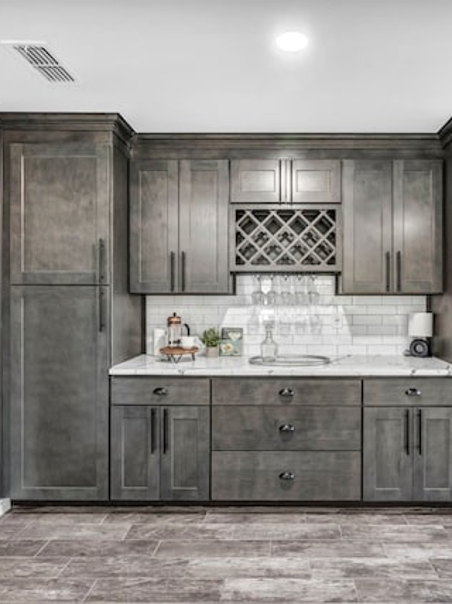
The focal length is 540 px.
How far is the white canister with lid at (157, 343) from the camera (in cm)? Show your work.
Edge pixels: (160, 328), (156, 356)
Real size: about 21.3 cm
Size in pixels = sqrt((160 - 156)^2 + (356 - 328)^2) = 28 px
Depth = focal length * real size / size in pixels = 540 * 21.3 / 28 = 410.8 cm
